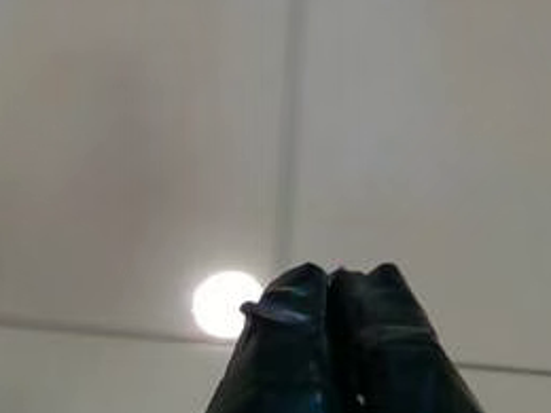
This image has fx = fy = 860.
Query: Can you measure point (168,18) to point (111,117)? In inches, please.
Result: ~5.1 inches.
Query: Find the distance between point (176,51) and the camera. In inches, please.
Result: ~35.1 inches.
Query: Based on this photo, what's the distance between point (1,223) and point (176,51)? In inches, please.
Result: ~9.9 inches.
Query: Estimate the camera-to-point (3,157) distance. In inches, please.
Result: ~32.8 inches.
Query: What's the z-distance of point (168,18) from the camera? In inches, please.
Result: ~35.6 inches.
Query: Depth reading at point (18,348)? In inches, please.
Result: ~31.2 inches.
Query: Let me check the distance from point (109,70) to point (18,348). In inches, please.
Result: ~11.5 inches.
